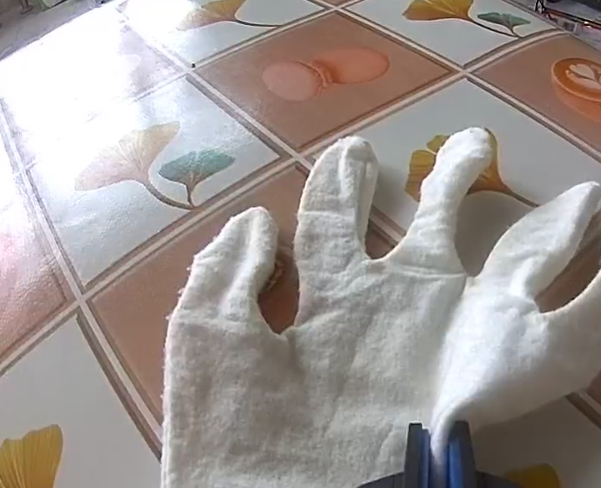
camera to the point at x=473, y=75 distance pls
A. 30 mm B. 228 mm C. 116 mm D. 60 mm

B

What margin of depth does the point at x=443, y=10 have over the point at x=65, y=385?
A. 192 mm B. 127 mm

B

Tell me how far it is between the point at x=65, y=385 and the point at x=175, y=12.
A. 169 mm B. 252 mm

B

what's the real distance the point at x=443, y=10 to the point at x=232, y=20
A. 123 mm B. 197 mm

A

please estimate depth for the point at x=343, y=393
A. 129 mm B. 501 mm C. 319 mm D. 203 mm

A

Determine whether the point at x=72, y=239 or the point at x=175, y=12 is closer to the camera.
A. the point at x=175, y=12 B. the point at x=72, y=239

B

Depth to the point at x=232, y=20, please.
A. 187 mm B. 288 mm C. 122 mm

B

